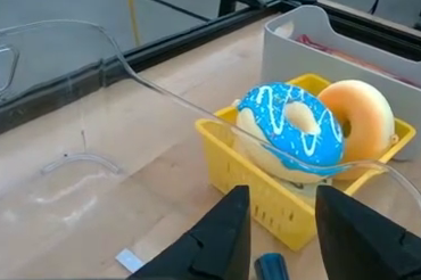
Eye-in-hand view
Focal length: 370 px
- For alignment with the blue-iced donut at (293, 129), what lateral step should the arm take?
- 20 millimetres right
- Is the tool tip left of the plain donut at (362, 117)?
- yep
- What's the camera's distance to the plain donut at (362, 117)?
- ~289 millimetres
